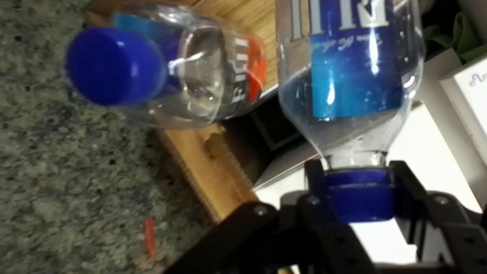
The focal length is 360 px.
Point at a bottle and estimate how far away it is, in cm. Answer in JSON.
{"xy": [170, 65], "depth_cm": 16.5}
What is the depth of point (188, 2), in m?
0.29
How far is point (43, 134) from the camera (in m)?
0.39
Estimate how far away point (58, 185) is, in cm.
39.5
